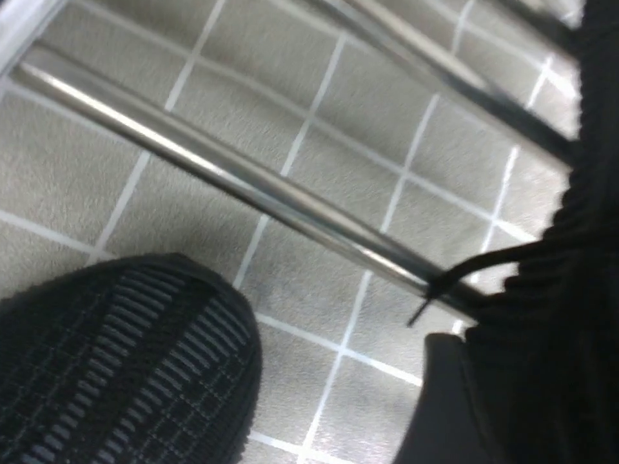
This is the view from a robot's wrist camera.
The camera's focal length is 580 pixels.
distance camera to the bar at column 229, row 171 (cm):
14.8
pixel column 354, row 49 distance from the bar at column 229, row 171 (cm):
11.6
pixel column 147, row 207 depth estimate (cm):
20.9
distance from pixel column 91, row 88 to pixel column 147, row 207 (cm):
8.4
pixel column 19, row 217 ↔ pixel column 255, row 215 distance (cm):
7.9
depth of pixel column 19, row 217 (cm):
19.5
